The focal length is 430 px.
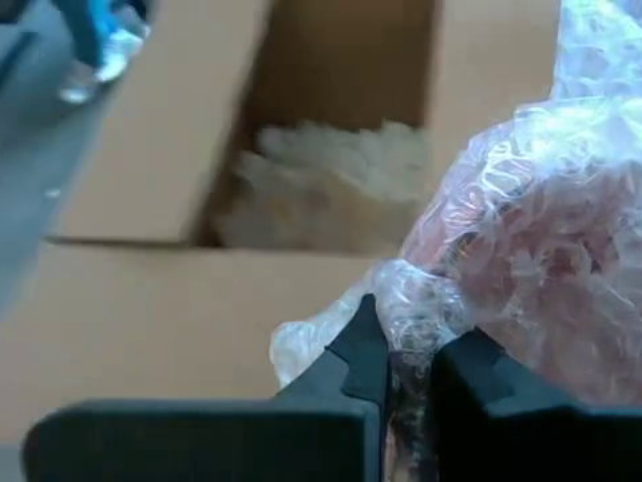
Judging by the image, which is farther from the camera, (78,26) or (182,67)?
(78,26)

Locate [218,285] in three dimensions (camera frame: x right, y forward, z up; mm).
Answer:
(-61, 267, -27)

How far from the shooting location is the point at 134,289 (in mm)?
282

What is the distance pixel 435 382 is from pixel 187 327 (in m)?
0.213

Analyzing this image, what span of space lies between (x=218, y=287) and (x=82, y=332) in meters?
0.091

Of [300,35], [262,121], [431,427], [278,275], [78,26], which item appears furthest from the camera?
[78,26]

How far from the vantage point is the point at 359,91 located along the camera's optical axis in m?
0.478

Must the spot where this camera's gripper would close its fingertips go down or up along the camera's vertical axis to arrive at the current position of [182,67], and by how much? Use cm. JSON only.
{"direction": "up", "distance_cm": 15.6}

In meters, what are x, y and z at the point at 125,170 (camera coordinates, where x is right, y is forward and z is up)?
(-0.136, 0.318, 0.049)

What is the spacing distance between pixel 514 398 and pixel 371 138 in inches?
19.18

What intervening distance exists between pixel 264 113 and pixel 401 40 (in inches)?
7.85

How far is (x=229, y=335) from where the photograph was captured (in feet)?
0.824

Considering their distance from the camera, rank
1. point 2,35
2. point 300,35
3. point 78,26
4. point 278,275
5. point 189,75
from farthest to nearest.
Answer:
point 2,35 > point 78,26 > point 300,35 > point 189,75 > point 278,275

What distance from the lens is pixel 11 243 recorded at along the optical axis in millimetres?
1633

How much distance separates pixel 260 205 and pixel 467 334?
44.6 centimetres

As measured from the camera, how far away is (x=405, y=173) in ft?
1.584

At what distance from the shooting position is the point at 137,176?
0.312 meters

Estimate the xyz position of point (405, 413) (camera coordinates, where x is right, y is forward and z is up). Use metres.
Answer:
(0.017, 0.082, -0.033)

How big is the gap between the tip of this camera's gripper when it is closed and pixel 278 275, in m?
0.159

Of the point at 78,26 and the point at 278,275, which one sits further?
the point at 78,26

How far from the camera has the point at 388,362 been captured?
0.070m

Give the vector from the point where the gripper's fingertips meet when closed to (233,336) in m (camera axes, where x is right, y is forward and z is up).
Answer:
(-0.070, 0.143, -0.034)

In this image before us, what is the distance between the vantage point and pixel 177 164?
30.7cm

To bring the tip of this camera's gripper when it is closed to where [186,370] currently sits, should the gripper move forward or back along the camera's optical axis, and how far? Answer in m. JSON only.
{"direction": "forward", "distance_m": 0.141}

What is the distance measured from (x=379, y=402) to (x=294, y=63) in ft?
1.497

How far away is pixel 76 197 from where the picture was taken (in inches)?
12.47

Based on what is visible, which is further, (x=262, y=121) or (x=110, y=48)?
(x=110, y=48)
